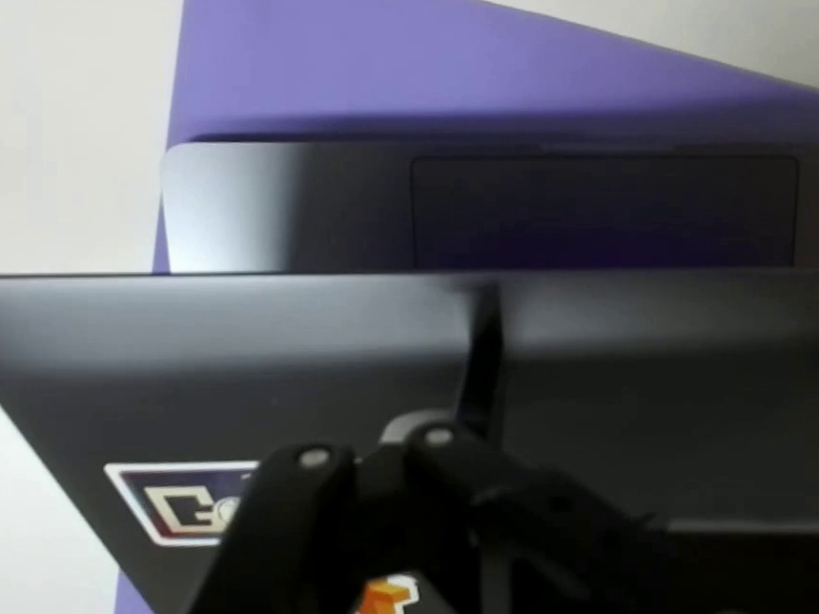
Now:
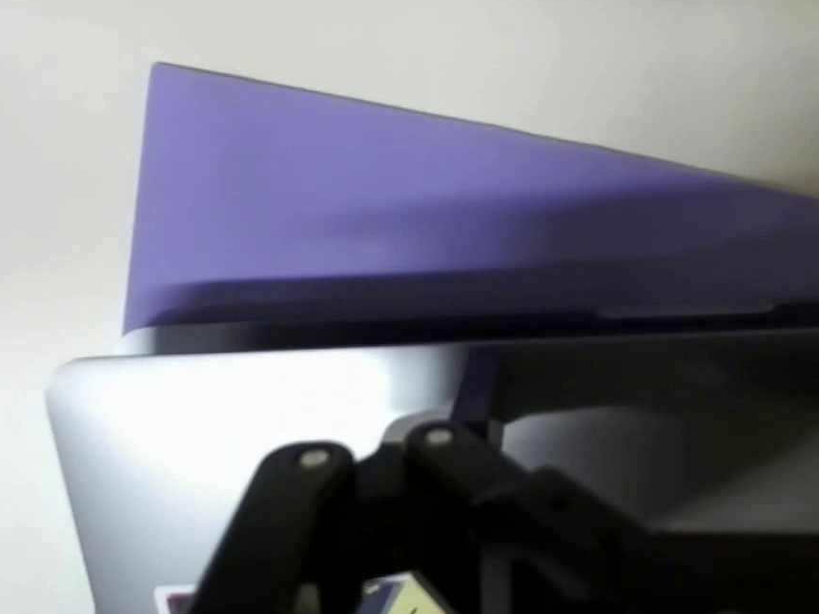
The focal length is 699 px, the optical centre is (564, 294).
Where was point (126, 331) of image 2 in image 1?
[170, 146]
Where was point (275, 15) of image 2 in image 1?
out of view
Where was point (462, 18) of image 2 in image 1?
out of view
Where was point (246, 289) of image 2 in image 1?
[267, 118]
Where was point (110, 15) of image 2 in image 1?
out of view
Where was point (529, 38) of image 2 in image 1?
out of view
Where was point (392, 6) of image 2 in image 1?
out of view
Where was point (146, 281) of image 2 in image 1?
[189, 109]
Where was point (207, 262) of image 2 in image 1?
[237, 95]
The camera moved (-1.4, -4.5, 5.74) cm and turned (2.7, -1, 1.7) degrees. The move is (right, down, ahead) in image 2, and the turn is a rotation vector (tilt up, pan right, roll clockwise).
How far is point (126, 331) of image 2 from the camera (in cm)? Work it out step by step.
Same point in image 1: (170, 146)
Lens distortion: small
Corrected for the turn = (170, 146) rotated by (-2.7, 1, -1.7) degrees = (185, 193)
Shift in y = 193 - 331 = -138 px
Pixels from centre = 193 - 294 = -101 px
Depth = (focal length × move down - pixels from centre × move ahead) / shift = (699 × (-4.5) - (-101) × 5.74) / (-138) = (-3145.5 - (-579.74)) / (-138) = -2565.76 / (-138) = 18.6 cm
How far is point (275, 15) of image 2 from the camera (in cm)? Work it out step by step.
Same point in image 1: out of view, so can't triangulate
Estimated depth ≈ 18.1 cm
